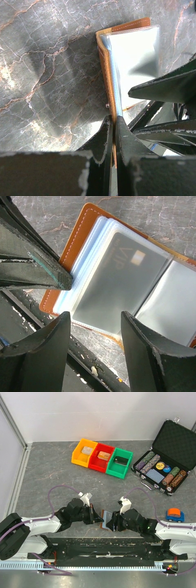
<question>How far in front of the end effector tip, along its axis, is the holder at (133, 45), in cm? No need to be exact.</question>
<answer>9cm</answer>
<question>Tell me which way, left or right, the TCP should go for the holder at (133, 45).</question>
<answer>right</answer>
